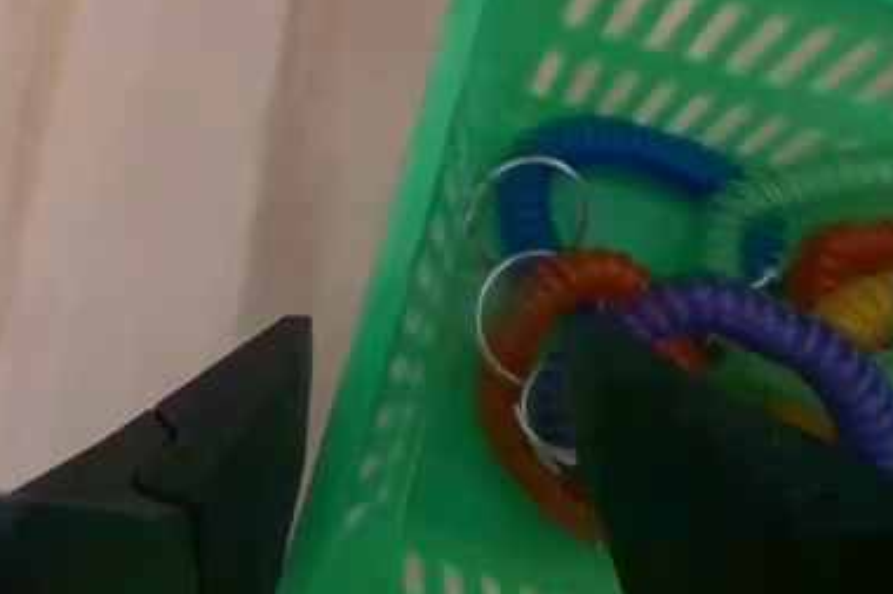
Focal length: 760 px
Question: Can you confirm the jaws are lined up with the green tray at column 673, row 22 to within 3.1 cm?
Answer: no

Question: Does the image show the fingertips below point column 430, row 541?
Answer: no

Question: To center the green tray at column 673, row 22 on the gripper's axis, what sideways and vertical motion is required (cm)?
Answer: 3.4 cm right / 4.2 cm up

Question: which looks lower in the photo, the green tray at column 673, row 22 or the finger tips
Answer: the finger tips

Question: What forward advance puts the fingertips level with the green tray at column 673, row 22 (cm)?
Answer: 2.5 cm

